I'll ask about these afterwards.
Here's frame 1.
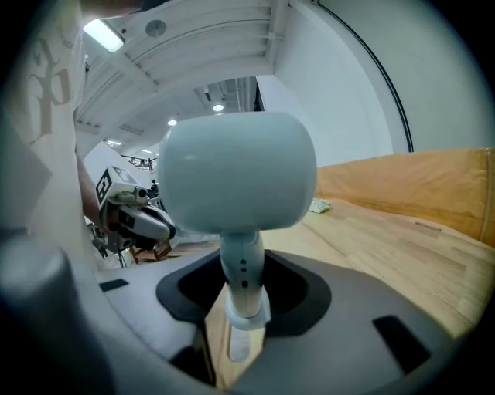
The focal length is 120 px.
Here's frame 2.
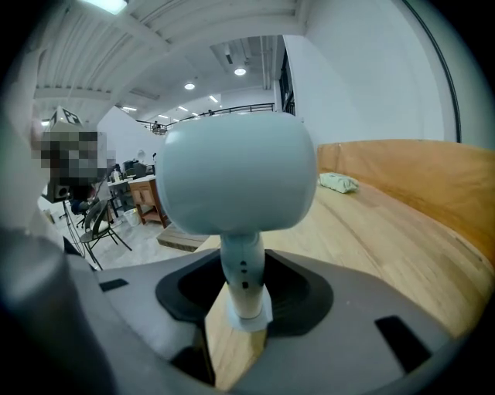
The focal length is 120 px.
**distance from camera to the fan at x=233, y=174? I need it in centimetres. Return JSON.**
{"value_cm": 5.6}

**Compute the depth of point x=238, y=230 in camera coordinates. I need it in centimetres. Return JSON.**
{"value_cm": 7.0}

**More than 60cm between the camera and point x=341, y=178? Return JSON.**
{"value": false}

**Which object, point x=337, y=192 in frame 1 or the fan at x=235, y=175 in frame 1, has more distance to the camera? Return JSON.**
{"value": "point x=337, y=192 in frame 1"}

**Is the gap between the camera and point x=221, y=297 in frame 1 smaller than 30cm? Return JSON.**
{"value": true}

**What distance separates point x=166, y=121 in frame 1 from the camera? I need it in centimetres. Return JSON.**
{"value_cm": 454.2}

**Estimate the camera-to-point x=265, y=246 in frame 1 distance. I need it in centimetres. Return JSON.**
{"value_cm": 38.7}

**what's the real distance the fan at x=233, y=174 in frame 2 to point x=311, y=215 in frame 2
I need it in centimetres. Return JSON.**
{"value_cm": 30.1}

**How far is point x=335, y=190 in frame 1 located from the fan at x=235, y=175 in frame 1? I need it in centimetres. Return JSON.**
{"value_cm": 100.0}

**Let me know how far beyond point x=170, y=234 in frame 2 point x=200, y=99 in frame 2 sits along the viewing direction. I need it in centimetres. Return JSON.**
{"value_cm": 343.8}

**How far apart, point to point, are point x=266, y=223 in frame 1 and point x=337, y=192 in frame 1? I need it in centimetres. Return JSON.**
{"value_cm": 97.2}

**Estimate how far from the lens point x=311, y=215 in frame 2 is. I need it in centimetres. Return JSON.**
{"value_cm": 28.7}

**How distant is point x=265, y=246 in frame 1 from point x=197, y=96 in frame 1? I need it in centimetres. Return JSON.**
{"value_cm": 593.0}

